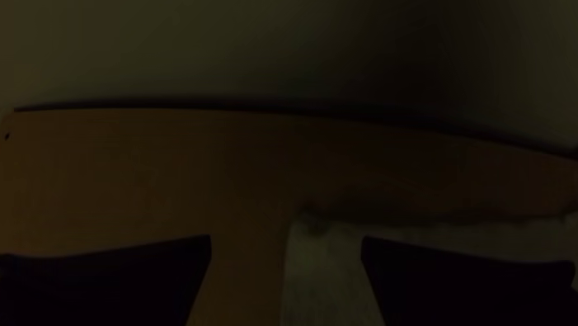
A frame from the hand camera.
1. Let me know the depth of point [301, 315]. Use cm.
I'd estimate 15.7 cm.
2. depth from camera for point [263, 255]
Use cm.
16.9 cm or so.
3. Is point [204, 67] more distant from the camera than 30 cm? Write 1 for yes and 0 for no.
0
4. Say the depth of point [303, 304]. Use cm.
Approximately 16.0 cm.
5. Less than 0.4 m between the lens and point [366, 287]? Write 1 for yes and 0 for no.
1
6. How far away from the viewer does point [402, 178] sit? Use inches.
7.9 in from the camera.
